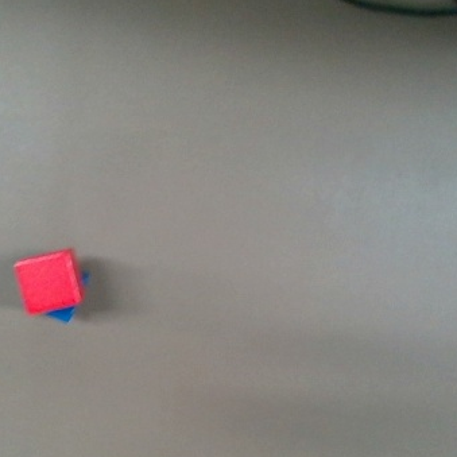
1. Suppose the fingers open to 2.7 cm. Is the red block seen at 47,283 narrow enough to slip between them?
(a) Yes (b) No
(b) No
2. the spot where the blue block seen at 64,313 is: what camera-relative move (left/right, up/down, forward/back) gets the red block seen at 47,283 there?
(a) right by 1 cm, down by 3 cm and forward by 4 cm (b) right by 1 cm, up by 3 cm and forward by 4 cm
(a) right by 1 cm, down by 3 cm and forward by 4 cm
